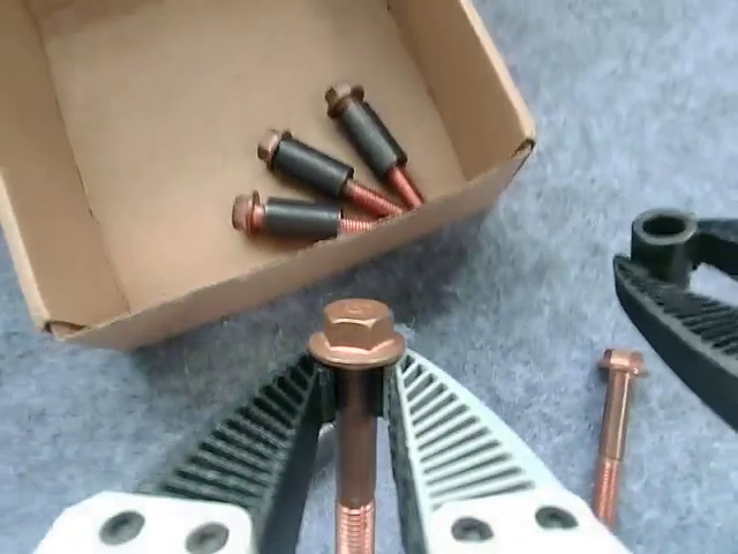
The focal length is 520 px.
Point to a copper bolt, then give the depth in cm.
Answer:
[355,369], 11.4 cm

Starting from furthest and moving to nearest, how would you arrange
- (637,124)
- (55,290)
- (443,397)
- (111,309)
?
(637,124), (111,309), (55,290), (443,397)

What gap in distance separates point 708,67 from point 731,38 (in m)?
0.026

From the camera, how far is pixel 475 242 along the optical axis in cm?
25.1

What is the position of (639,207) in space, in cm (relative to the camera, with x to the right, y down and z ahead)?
(13.4, -3.4, 25.9)

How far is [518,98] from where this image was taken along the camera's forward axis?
0.186 meters

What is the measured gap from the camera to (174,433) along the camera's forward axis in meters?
0.228

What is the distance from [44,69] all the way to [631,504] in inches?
13.77

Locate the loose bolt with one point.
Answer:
[614,428]

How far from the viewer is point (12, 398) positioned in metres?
0.230

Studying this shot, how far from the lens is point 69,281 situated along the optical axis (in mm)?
196

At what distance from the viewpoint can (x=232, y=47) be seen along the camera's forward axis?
0.279m

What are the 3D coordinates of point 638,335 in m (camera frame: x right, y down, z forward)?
(0.124, 0.028, 0.241)

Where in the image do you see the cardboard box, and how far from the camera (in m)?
(69, 231), 0.217 m

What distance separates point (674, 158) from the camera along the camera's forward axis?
26.6 cm

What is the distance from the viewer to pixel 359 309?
0.391ft

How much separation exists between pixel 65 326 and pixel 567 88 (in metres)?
0.258

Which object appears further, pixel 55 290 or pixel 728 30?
pixel 728 30

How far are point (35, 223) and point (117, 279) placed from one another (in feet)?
0.189

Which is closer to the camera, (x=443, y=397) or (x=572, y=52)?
(x=443, y=397)
